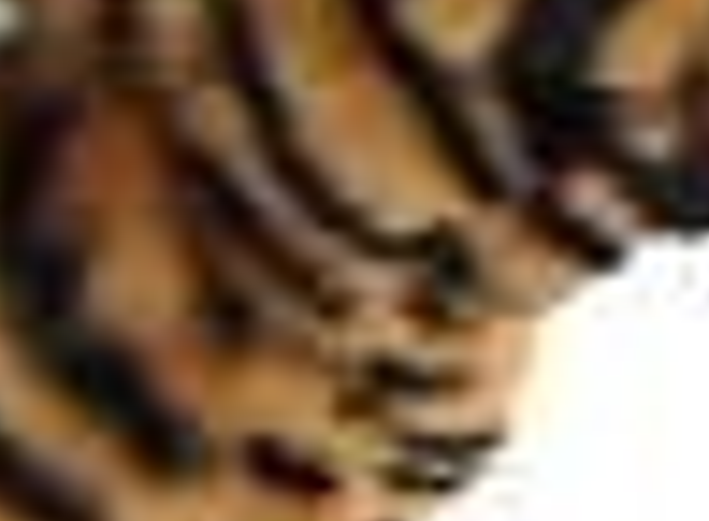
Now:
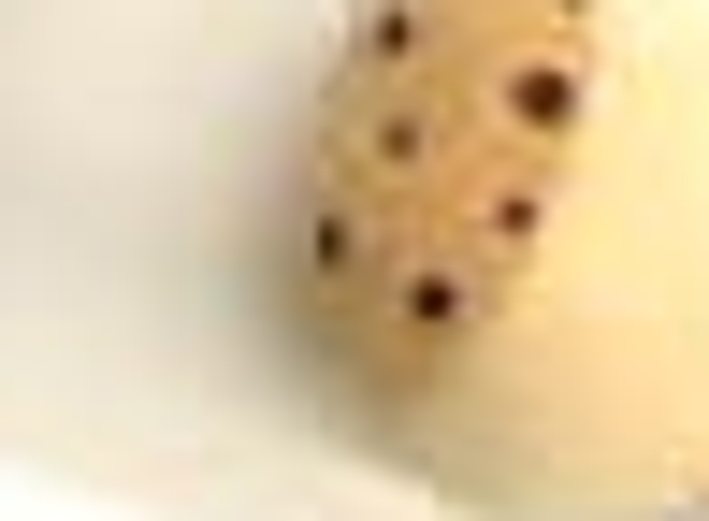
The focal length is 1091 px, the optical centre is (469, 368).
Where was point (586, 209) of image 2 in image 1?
out of view
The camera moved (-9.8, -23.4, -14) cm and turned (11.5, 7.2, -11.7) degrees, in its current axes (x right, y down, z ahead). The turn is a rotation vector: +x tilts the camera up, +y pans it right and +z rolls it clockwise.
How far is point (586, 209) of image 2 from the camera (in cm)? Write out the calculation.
Match in image 1: out of view, so can't triangulate
Depth by eye ≈ 18.2 cm
